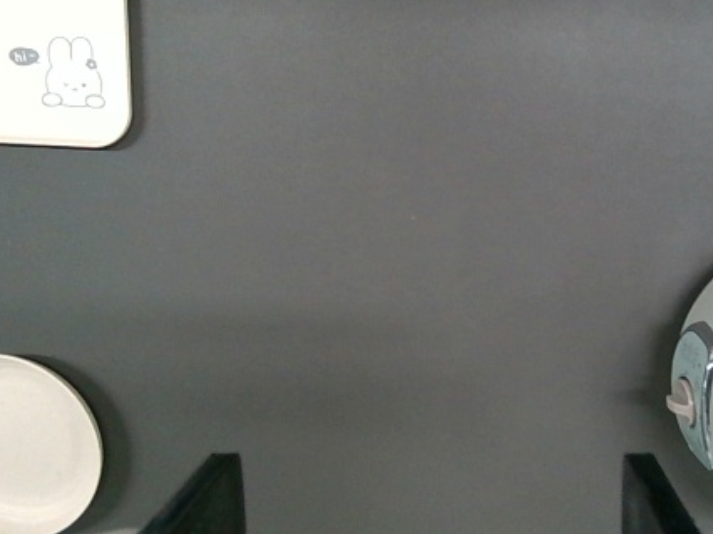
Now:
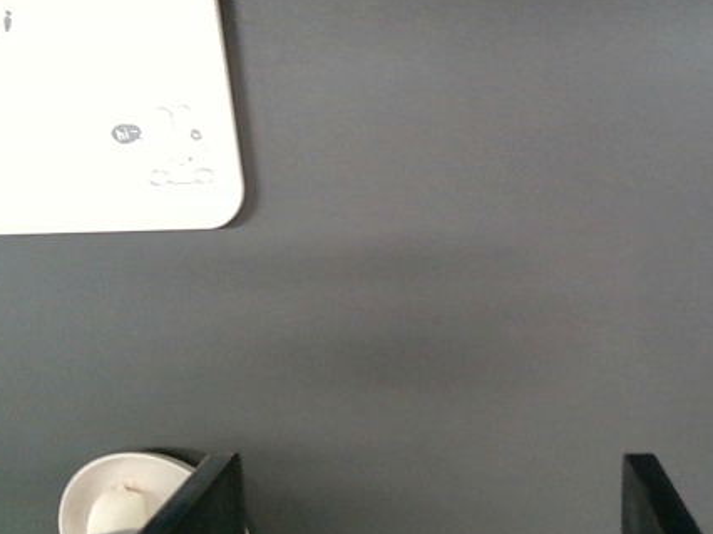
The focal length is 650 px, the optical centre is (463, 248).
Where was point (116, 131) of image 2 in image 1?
[14, 53]
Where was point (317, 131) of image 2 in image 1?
[202, 72]
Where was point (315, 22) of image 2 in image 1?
out of view
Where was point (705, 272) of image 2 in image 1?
[513, 215]
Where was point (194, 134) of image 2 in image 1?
[90, 64]
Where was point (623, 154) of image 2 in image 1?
[454, 115]
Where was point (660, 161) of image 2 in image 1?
[482, 123]
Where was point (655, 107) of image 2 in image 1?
[480, 79]
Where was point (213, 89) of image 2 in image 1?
[112, 26]
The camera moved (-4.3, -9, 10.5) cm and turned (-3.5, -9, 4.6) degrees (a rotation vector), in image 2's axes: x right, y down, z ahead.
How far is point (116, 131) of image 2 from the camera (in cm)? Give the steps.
Same point in image 1: (14, 53)
Lens distortion: small
With the camera's turn undone = (14, 53) rotated by (3.5, 9, -4.6) degrees = (131, 59)
Parallax in y = 59 − 131 = -72 px
Pixels from centre = 59 − 248 = -189 px
Depth = (focal length × move down − pixels from centre × move ahead) ÷ parallax = (650 × (-9) − (-189) × 10.5) ÷ (-72) = (-5850 − (-1984.5)) ÷ (-72) = -3865.5 ÷ (-72) = 53.7 cm
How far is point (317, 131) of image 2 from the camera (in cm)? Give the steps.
Same point in image 1: (202, 72)
Lens distortion: small
With the camera's turn undone = (202, 72) rotated by (3.5, 9, -4.6) degrees = (297, 56)
Parallax in y = 56 − 131 = -75 px
Pixels from centre = 56 − 248 = -192 px
Depth = (focal length × move down − pixels from centre × move ahead) ÷ parallax = (650 × (-9) − (-192) × 10.5) ÷ (-75) = (-5850 − (-2016)) ÷ (-75) = -3834 ÷ (-75) = 51.1 cm
